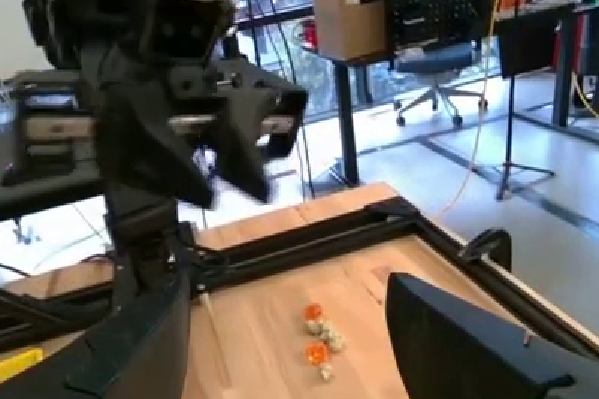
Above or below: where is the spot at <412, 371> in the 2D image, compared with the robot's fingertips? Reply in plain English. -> In the 2D image, the spot at <412, 371> is below the robot's fingertips.
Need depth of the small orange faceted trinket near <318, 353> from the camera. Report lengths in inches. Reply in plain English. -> Roughly 20.0 inches.
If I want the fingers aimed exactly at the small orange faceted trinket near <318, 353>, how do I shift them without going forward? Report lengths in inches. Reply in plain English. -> 2.4 inches right and 10.4 inches down should do it.
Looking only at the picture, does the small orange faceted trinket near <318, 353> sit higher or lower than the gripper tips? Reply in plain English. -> The small orange faceted trinket near <318, 353> is lower in the picture.
